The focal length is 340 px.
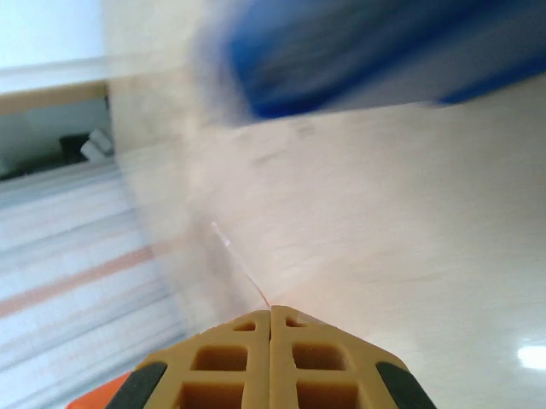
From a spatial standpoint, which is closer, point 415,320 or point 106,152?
point 415,320

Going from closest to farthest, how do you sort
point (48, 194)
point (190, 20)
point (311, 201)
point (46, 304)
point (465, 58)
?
1. point (465, 58)
2. point (311, 201)
3. point (190, 20)
4. point (46, 304)
5. point (48, 194)

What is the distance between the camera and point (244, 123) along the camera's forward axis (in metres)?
0.19

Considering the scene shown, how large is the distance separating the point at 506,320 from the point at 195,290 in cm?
44.7

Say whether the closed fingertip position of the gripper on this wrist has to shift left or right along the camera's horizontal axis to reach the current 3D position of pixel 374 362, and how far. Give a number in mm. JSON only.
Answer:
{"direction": "right", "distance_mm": 19}

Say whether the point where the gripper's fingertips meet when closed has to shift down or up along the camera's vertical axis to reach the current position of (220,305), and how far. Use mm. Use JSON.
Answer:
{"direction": "down", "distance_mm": 87}

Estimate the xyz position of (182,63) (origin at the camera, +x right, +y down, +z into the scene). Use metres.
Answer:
(-0.064, -0.102, 0.245)

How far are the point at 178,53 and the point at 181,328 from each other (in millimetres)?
736

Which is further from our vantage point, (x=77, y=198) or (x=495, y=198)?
(x=77, y=198)

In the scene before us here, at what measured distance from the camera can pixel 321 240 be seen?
165 mm

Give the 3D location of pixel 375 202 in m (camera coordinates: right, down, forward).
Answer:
(0.039, 0.000, 0.125)

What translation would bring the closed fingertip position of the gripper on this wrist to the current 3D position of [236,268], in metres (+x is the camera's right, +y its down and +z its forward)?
(-0.031, 0.024, 0.200)

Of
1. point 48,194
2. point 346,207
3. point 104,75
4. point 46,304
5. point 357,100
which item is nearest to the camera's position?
point 357,100

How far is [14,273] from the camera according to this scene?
73.2 cm

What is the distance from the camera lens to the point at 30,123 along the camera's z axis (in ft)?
9.73

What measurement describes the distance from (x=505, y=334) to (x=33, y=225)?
914mm

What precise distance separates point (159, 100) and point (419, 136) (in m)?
0.29

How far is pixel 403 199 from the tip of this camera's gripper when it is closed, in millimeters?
60

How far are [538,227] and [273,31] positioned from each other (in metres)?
0.12

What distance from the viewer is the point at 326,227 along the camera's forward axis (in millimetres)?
158

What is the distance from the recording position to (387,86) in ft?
0.34

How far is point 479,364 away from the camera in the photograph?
10.9 cm

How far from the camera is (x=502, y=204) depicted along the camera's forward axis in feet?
0.28

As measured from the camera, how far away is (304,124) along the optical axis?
0.15 metres

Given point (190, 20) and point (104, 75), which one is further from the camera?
point (104, 75)

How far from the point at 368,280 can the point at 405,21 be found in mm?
99

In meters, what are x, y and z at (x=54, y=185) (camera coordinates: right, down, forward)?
(-0.523, -0.041, 0.804)
